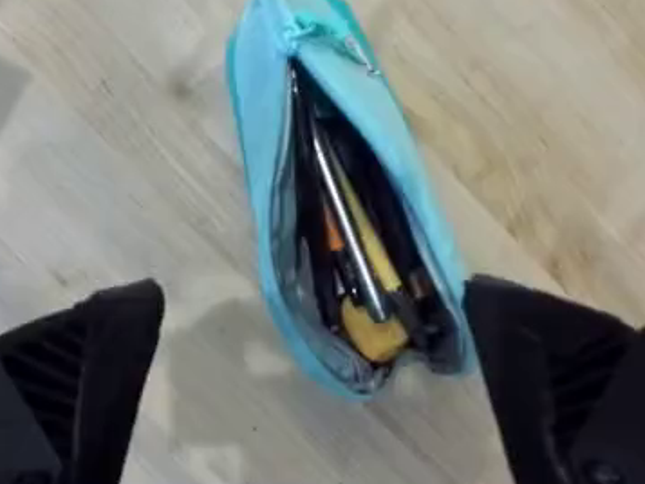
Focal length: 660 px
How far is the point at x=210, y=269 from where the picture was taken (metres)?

0.387 m

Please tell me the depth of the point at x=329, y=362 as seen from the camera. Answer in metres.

0.322 m

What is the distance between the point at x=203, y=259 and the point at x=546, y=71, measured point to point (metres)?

0.242 m

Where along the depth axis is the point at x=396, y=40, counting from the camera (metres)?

0.407 m

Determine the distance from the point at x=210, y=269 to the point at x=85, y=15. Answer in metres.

0.167 m

